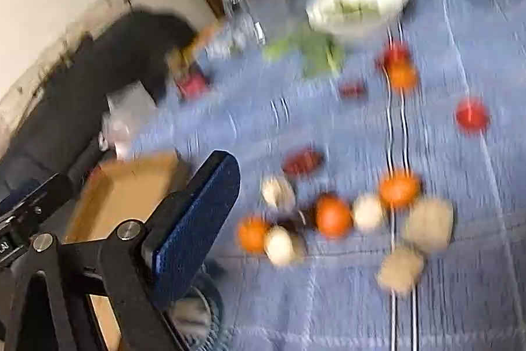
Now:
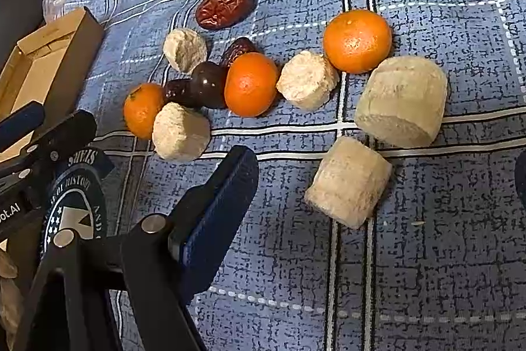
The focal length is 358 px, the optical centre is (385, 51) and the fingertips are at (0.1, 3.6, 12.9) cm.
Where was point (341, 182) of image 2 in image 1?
[395, 269]
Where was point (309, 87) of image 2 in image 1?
[372, 217]
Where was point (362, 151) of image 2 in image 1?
[407, 252]
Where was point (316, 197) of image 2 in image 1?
[381, 279]
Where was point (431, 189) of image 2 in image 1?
[447, 268]
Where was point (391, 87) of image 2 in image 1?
[420, 216]
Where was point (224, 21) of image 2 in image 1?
[305, 173]
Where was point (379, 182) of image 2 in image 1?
[417, 267]
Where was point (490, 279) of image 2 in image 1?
[482, 313]
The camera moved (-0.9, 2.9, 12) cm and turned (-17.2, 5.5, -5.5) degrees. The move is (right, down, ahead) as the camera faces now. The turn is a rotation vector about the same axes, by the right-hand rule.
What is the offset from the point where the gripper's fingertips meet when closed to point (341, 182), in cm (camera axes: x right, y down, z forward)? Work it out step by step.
Same point in image 1: (395, 269)
Lens distortion: too large to triangulate
Depth ~ 12.6 cm
Right of the camera ~ -1.6 cm
Down from the camera ~ 4.9 cm
Offset = (right, down, depth) - fingertips = (-1.6, 4.9, 12.6) - (0.1, 3.6, 12.9) = (-1.7, 1.3, -0.3) cm
Between the fingers? maybe
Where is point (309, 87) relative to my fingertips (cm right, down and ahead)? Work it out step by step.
Same point in image 1: (372, 217)
Lens distortion: large, but it has little effect on this depth
With the camera's turn undone = (372, 217) rotated by (17.2, -5.5, 5.5) degrees = (330, 97)
Disparity in x = 330 - 309 = 21 px
Pixels from centre = 330 - 385 = -55 px
Depth = (focal length * move right - pixels from centre * move ahead) / disparity = (358 * (-0.9) - (-55) * 12) / 21 = (-322.2 - (-660)) / 21 = 337.8 / 21 = 16.1 cm
Right of the camera = (x - centre x) * depth / focal length = (309 - 385) * 16.1 / 358 = -3.4 cm
Down from the camera = (y - centre y) * depth / focal length = (87 - 51) * 16.1 / 358 = 1.6 cm
Offset = (right, down, depth) - fingertips = (-3.4, 1.6, 16.1) - (0.1, 3.6, 12.9) = (-3.5, -2.0, 3.2) cm
Between the fingers? no
